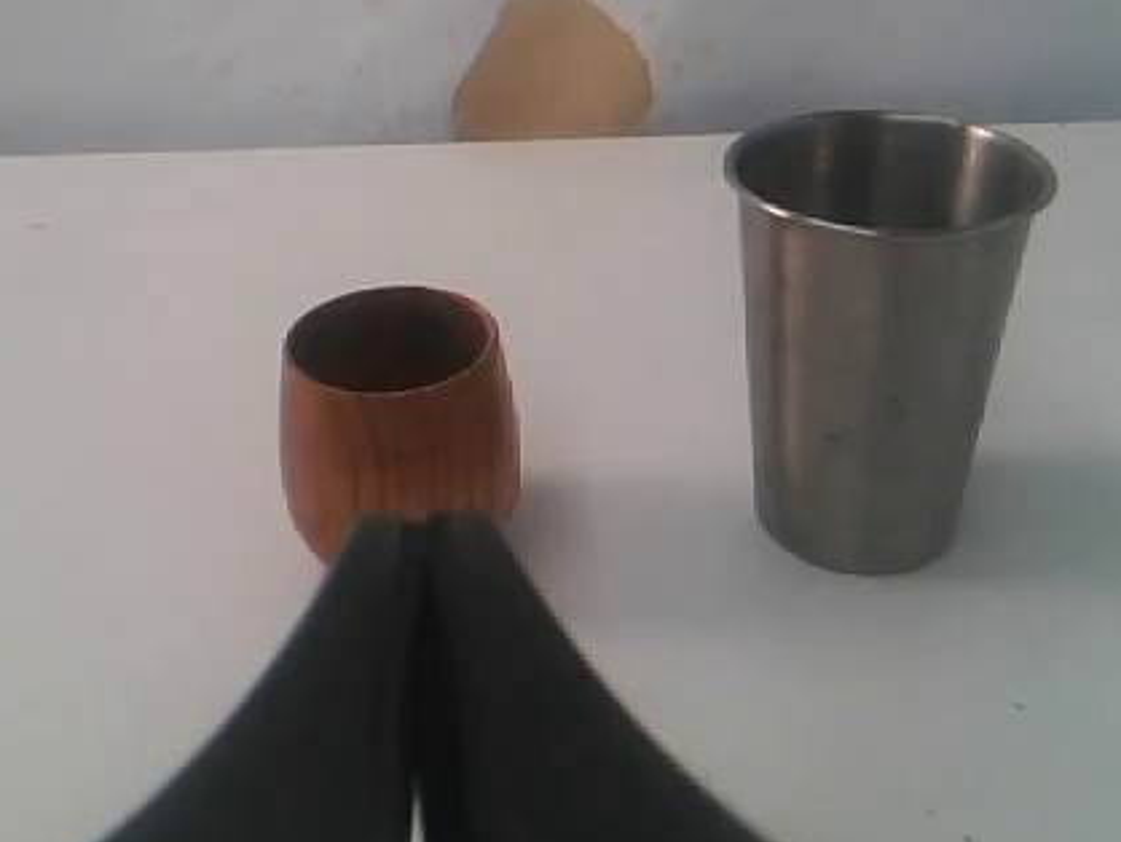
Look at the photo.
[request] Length of the tumbler (longest side)? Answer in mm. Tell me briefly.
[reply] Best guess, 143 millimetres.
[request] Based on this photo, what's the distance between the wooden cup @ (395, 414) and the tumbler @ (886, 336)? Answer in mm. Tell me briefly.
[reply] The distance is about 137 millimetres.
